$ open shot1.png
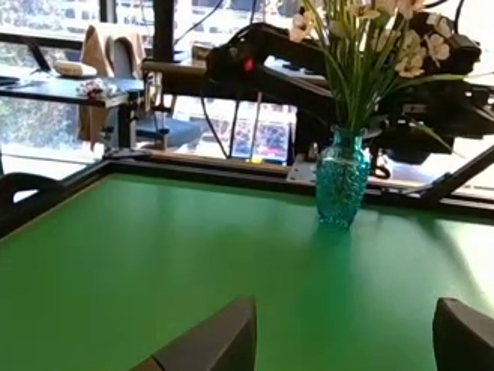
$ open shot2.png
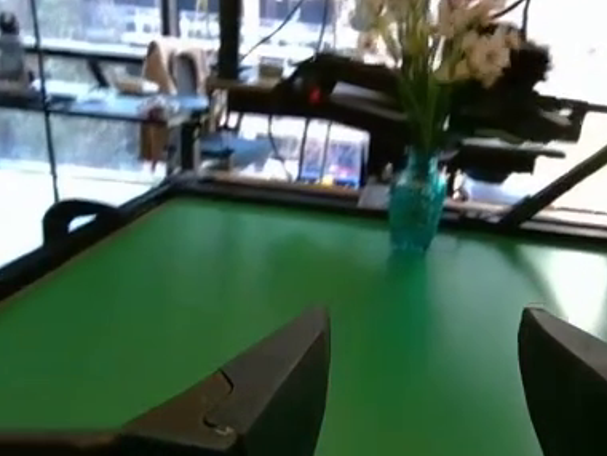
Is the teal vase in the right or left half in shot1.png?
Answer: right
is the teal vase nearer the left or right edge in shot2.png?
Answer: right
